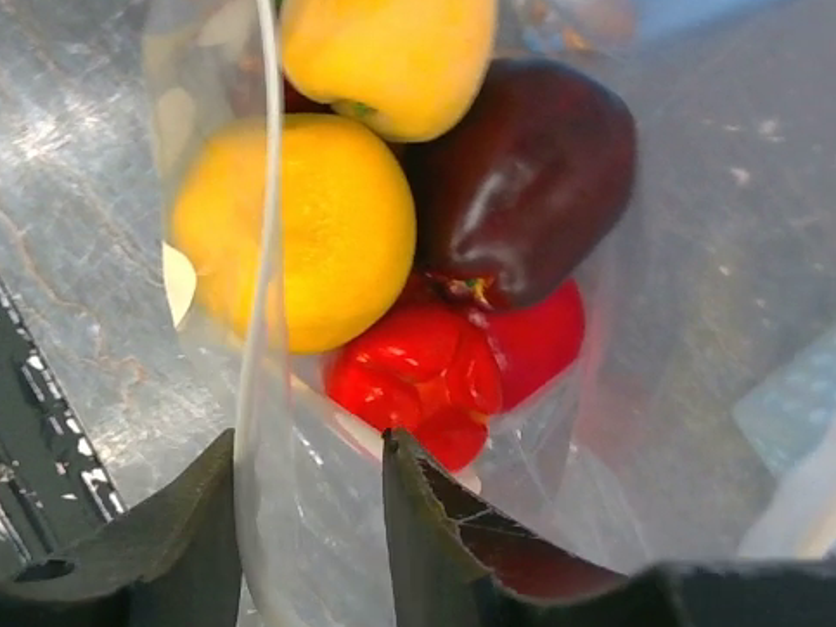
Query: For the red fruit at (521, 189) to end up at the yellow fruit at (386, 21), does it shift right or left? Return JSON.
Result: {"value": "left"}
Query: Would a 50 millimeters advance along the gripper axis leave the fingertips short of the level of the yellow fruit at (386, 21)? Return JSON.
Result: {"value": true}
